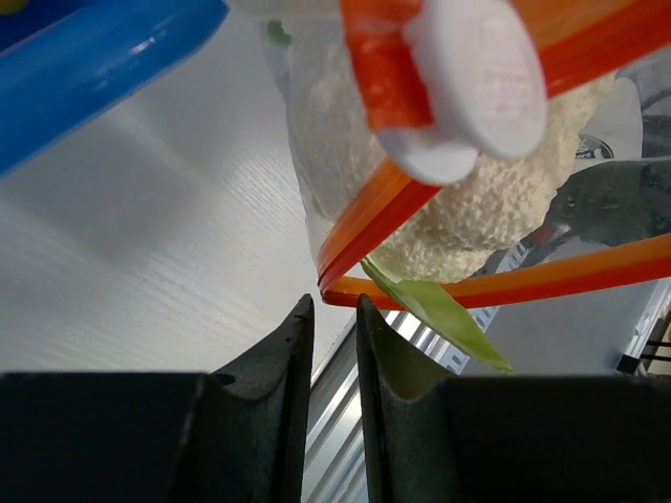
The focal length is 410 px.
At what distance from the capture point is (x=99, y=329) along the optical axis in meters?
0.207

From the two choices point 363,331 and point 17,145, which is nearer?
point 17,145

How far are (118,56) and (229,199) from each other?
14.5 centimetres

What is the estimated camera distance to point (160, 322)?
22.4 cm

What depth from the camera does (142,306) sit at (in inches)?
8.54

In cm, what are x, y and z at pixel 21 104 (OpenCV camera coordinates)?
(-6.3, -2.9, 8.2)

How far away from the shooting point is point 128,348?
0.217 metres

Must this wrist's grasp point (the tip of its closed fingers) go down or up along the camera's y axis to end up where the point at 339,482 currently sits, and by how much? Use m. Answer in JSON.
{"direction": "down", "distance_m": 0.174}

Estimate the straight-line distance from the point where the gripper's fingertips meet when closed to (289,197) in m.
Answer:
0.121

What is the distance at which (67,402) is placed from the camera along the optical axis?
3.2cm

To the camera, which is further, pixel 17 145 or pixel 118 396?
pixel 17 145

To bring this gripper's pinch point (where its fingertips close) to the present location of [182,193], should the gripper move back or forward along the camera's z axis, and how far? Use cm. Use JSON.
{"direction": "forward", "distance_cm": 6.9}

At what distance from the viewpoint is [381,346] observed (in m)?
0.095

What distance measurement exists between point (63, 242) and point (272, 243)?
0.109 metres

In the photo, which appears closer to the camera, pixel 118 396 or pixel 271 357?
pixel 118 396

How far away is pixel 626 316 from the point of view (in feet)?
2.086

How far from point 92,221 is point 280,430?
175mm

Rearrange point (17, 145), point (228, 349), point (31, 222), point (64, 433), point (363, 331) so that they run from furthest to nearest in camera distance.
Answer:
point (228, 349) → point (31, 222) → point (363, 331) → point (17, 145) → point (64, 433)

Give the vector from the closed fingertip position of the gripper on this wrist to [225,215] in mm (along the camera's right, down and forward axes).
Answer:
(-62, -38, 85)

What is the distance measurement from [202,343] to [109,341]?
0.163 ft

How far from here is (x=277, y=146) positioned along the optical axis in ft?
0.803

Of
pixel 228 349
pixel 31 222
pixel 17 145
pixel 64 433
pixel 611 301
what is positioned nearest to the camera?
pixel 64 433

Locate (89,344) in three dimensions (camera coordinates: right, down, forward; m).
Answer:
(-0.126, 0.048, 0.206)

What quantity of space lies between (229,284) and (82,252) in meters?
0.078

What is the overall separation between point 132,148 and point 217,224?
0.058 metres

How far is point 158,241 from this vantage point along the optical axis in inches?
8.49

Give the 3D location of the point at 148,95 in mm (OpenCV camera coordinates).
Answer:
(-93, -76, 200)
